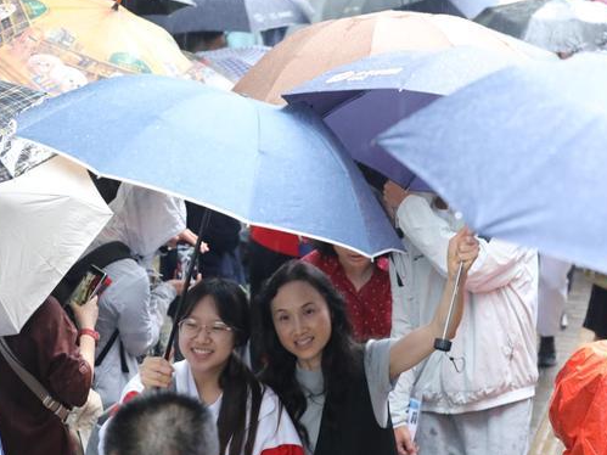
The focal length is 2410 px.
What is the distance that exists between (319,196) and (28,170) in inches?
66.2

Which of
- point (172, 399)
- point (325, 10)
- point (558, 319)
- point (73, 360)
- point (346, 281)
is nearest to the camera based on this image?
point (172, 399)

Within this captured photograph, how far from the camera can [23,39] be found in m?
10.8

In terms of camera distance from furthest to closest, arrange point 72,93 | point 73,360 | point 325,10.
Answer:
point 325,10
point 73,360
point 72,93

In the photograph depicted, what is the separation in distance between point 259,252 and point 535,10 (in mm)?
5405

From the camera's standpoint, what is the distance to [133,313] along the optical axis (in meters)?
10.5

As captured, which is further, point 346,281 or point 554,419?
point 346,281

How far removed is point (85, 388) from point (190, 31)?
1109 cm

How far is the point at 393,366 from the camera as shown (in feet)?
27.0

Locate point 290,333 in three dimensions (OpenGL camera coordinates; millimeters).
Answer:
(-46, -368, -8337)

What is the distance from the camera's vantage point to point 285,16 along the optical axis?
20.2 metres

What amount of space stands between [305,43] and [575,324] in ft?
29.8

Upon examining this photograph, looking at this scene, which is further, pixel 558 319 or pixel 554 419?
pixel 558 319

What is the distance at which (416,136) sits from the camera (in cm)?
538

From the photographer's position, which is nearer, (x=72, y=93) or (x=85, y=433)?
(x=72, y=93)

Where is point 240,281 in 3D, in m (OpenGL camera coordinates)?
(-0.45, -0.38, -17.03)

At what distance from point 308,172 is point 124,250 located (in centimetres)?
364

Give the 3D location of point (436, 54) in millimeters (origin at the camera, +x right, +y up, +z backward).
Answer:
(444, 580, -8075)

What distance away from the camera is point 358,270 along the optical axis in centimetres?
1113

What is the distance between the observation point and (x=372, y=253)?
6.98 m

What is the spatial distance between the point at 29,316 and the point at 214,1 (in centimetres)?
1188

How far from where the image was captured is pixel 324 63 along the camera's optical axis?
1079 centimetres

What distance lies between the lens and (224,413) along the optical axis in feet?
25.7
